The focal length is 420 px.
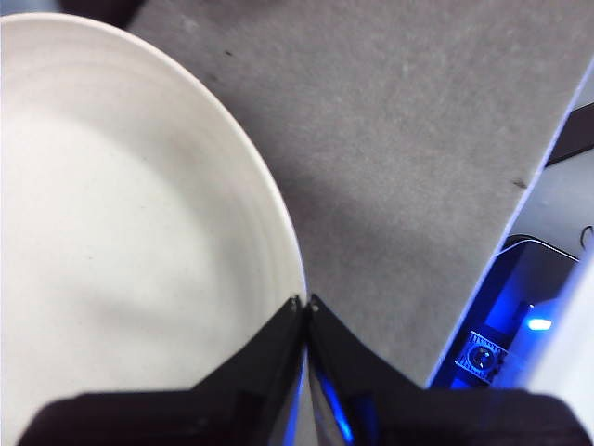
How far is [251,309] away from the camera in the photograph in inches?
6.26

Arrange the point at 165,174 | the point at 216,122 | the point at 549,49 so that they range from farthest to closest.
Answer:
the point at 549,49
the point at 165,174
the point at 216,122

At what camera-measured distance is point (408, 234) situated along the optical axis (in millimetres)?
306

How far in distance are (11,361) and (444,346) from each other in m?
0.247

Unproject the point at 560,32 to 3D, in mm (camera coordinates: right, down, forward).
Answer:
(186, -138, 306)

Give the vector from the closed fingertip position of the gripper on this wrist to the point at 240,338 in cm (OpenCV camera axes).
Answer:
(-2.4, 1.7, 2.9)

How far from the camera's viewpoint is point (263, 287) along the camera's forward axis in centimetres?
15.5

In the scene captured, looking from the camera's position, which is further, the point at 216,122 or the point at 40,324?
the point at 40,324

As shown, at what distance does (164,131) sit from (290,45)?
0.233 m

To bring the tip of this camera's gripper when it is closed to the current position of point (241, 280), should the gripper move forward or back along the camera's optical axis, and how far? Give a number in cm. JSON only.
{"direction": "forward", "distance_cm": 2.9}

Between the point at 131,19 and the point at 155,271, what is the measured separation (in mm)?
310

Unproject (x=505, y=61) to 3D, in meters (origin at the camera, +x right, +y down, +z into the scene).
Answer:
(0.148, -0.119, 0.311)

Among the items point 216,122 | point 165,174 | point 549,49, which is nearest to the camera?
point 216,122

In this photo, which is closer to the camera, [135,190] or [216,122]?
[216,122]

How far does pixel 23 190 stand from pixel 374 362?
162 mm

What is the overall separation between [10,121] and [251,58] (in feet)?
0.748

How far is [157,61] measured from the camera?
0.137 metres

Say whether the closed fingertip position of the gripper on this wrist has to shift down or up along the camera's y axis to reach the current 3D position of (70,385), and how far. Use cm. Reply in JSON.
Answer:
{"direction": "down", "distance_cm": 4.2}

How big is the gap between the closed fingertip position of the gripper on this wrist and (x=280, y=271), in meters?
0.018

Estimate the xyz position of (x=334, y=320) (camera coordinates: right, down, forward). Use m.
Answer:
(0.008, 0.025, 0.110)

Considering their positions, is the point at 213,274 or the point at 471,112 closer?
the point at 213,274

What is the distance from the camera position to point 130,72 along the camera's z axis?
5.78 inches

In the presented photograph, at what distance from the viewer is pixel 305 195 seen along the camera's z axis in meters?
0.327

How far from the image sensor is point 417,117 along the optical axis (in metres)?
0.318

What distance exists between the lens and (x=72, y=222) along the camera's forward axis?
0.176 metres

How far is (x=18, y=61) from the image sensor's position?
154 millimetres

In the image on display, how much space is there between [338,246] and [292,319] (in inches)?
8.11
